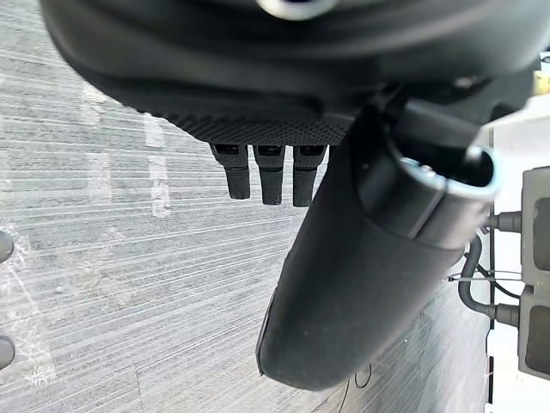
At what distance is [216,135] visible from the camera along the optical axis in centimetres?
8.4

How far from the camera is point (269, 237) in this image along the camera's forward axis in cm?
80.1

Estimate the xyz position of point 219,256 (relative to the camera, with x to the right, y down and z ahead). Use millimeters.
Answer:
(-182, 101, 680)

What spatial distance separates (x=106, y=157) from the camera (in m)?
0.514

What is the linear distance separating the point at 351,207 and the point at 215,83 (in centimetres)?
3.6

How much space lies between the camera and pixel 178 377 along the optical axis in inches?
24.08

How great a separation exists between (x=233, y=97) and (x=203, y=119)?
25 millimetres

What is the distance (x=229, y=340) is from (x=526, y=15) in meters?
0.787

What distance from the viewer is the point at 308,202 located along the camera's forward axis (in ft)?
0.582

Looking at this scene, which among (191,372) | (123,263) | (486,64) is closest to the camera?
(486,64)

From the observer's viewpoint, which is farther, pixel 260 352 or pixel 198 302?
pixel 198 302

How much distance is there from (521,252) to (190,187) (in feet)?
3.265

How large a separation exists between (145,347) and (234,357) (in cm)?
24.7

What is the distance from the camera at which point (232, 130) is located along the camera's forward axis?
3.18 inches

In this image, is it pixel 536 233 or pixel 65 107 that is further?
pixel 536 233

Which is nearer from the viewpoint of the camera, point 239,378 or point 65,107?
point 65,107

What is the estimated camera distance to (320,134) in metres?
0.082

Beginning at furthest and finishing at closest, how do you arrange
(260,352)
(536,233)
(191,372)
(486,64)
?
(536,233) > (191,372) > (260,352) > (486,64)

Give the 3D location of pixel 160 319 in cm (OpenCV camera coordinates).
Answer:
(-29.1, 23.0, 58.3)

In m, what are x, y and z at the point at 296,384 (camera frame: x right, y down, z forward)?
(0.002, 0.044, 0.068)

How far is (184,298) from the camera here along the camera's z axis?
0.617 meters

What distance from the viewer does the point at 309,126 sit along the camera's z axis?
0.248 feet

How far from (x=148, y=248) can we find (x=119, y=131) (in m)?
0.252
